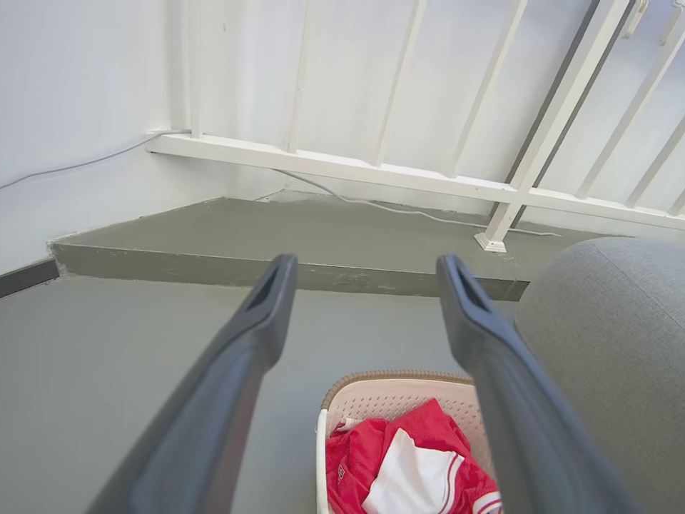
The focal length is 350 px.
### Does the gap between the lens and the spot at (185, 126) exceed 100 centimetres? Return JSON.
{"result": false}

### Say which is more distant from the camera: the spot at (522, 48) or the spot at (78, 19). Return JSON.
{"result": "spot at (522, 48)"}

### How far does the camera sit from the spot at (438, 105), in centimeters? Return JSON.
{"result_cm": 89.5}

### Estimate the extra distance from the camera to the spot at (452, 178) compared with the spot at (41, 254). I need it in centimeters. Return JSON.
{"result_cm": 18.6}

